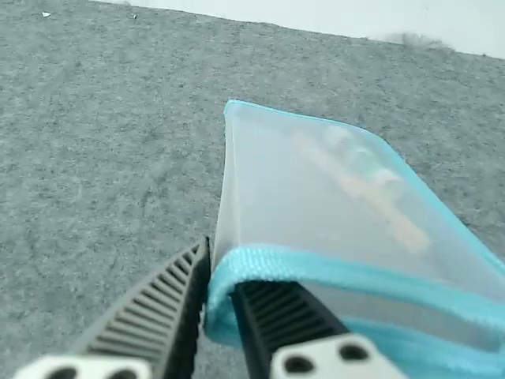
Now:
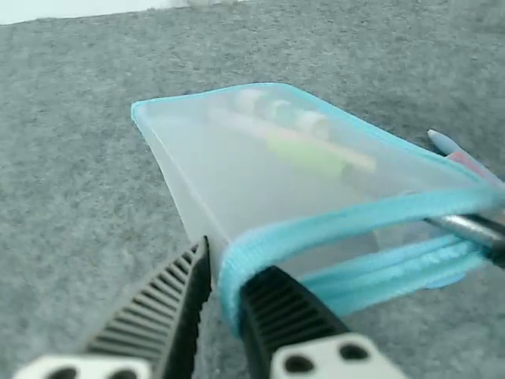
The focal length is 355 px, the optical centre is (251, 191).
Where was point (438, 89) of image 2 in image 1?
out of view
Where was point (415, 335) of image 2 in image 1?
out of view
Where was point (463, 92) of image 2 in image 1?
out of view
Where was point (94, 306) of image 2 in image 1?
hidden
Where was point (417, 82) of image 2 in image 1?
out of view
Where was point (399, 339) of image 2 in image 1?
out of view
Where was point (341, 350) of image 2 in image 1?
on the gripper
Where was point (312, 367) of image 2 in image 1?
on the gripper
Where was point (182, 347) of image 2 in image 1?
on the gripper
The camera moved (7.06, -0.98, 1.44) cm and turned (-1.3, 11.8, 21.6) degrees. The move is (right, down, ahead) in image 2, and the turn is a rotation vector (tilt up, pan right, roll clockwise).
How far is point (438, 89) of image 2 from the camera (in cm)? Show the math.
Match in image 1: out of view, so can't triangulate
Depth: about 27.0 cm
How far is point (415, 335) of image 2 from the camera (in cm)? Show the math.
Match in image 1: out of view, so can't triangulate
Depth: about 18.2 cm
